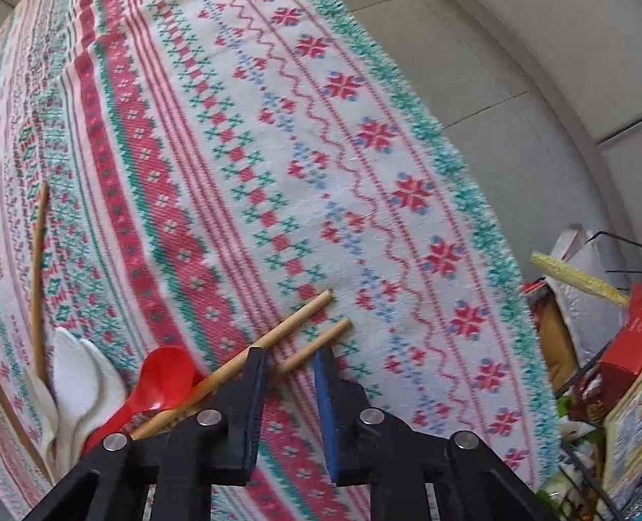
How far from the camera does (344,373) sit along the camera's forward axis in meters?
0.124

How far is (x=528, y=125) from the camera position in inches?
16.85

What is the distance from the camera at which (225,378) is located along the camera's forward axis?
0.123 meters

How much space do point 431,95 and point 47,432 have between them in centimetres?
62.8

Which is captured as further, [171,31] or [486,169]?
[486,169]

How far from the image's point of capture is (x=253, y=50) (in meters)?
0.128

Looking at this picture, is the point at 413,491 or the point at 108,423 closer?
the point at 413,491

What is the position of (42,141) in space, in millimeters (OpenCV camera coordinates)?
(-189, -89, 139)

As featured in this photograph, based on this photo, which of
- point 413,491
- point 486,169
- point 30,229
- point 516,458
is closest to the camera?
point 413,491

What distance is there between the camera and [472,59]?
0.437 meters

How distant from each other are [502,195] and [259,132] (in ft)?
1.446

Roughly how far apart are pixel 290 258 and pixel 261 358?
42 millimetres

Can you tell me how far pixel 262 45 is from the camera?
0.128 meters

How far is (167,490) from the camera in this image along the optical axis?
45 millimetres

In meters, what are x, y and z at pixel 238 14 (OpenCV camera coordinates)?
(-0.042, -0.140, 0.130)

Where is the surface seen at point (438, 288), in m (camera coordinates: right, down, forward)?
(0.048, 0.011, 0.121)

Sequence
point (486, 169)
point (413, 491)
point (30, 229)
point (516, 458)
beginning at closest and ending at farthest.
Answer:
point (413, 491) < point (516, 458) < point (30, 229) < point (486, 169)

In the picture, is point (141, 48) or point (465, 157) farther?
point (465, 157)

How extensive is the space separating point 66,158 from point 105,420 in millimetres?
161

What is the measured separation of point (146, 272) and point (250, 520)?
0.481 ft

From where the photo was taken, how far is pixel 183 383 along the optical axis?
12.4 cm

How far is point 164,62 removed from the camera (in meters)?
0.133

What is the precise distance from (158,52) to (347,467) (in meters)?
0.211
